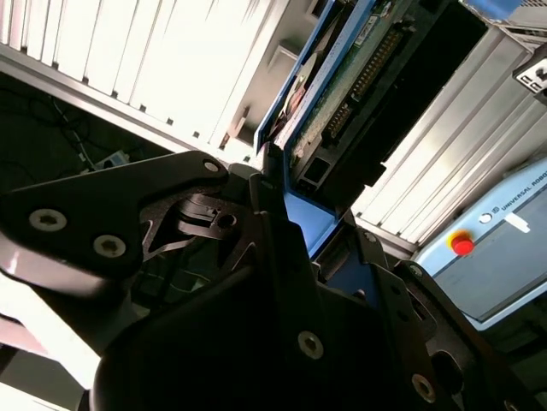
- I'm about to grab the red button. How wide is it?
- 2.9 centimeters
